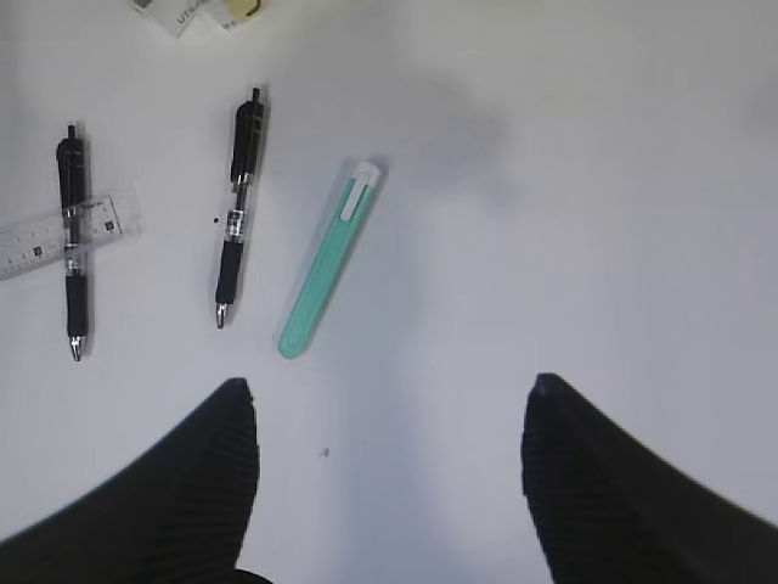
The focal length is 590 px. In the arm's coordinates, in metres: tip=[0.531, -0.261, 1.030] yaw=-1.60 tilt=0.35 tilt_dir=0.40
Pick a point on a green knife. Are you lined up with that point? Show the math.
Green knife: at (330, 260)
Spot straight below the gripper: (436, 268)
Gap right in the image ≈ -0.063 m
Gap up in the image ≈ 0.004 m
Image right, in the arm's axes = (cos(yaw), sin(yaw)) = (cos(-1.60), sin(-1.60)) = (-0.029, -1.000)
Image up, in the arm's axes = (-sin(yaw), cos(yaw)) = (1.000, -0.029)
Move = gap right × image right + gap up × image up = -0.063 × (-0.029, -1.000) + 0.004 × (1.000, -0.029) = (0.006, 0.063) m
Goal = tip + move = (0.531, -0.261) + (0.006, 0.063) = (0.537, -0.198) m
Distance to move = √(0.006² + 0.063²) = 0.063 m
Lined up (within 0.02 m)? 0.063 ≥ 0.02, so no
